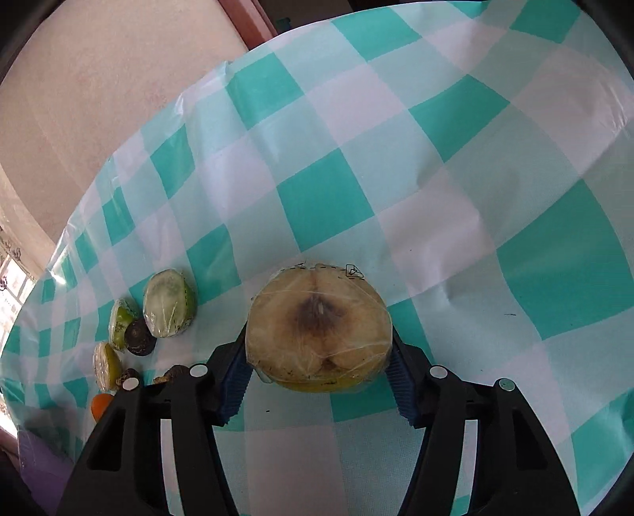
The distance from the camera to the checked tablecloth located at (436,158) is 12.3 centimeters.
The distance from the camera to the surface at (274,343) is 9.1 centimeters.
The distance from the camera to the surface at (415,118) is 13.7 centimeters.
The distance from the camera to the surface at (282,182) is 18.0 centimeters.
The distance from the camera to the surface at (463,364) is 9.8 centimeters.
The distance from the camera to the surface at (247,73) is 16.0 centimeters.
